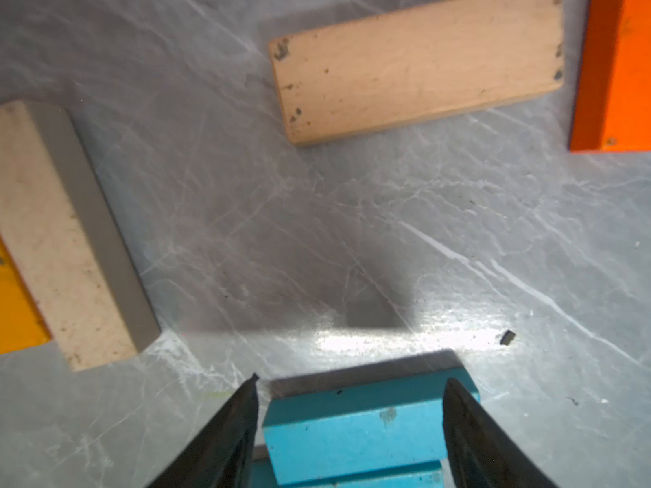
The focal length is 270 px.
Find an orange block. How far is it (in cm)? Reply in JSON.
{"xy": [647, 38], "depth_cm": 8.5}
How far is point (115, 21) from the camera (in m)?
0.094
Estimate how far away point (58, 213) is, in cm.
9.3
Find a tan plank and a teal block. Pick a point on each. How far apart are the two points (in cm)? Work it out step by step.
Tan plank: at (455, 56), depth ≈ 8.5 cm
Teal block: at (365, 428), depth ≈ 11.1 cm
Offset across the image ≈ 12.8 cm
Depth offset = 11.1 - 8.5 = 2.6 cm
Straight-line distance = √(offset across the image² + depth offset²) = √(12.8² + 2.6²) = 13.1 cm
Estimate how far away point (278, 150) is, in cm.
10.3
